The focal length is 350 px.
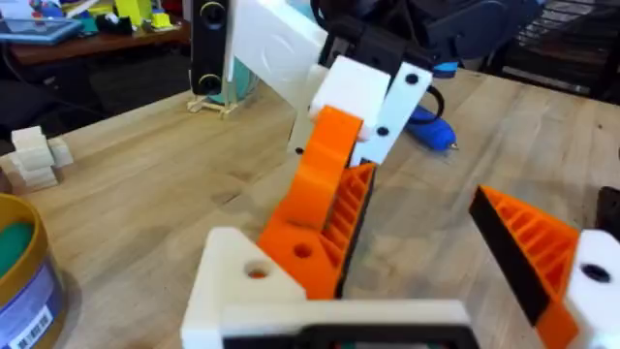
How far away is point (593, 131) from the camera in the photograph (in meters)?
0.649

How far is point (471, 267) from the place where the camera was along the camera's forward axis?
0.370 metres

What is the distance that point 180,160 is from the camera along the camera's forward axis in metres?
0.507

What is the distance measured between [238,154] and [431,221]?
28.5cm

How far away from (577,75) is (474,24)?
1.868 m

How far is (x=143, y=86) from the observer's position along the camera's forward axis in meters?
2.784

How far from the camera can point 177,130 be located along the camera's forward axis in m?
0.578

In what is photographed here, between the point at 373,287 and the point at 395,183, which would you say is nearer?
the point at 373,287

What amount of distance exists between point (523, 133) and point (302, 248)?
25.68 inches

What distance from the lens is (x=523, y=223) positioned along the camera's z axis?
13.8cm

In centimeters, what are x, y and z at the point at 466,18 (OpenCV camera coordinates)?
(8.7, -8.6, 19.2)

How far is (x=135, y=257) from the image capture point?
36.0 cm

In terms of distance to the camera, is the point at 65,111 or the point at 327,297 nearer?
the point at 327,297

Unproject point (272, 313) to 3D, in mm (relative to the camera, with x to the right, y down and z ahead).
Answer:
(-8, 32, 82)

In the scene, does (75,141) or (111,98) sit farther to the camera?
(111,98)

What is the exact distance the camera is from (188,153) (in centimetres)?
52.3

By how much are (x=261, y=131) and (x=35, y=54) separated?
1.050m
